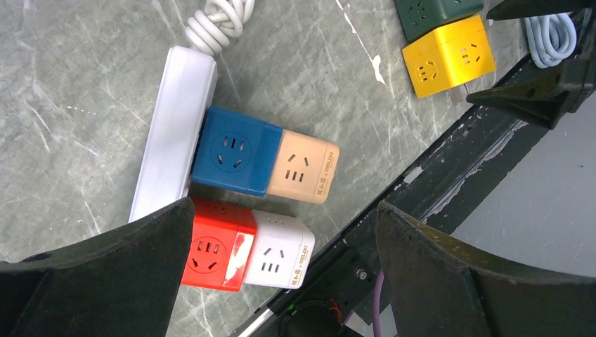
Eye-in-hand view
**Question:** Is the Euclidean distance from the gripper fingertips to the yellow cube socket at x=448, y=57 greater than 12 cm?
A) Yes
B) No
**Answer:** A) Yes

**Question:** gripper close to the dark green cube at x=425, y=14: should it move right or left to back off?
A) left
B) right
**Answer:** A) left

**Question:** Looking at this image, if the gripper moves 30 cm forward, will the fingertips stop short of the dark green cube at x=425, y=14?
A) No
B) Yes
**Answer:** A) No

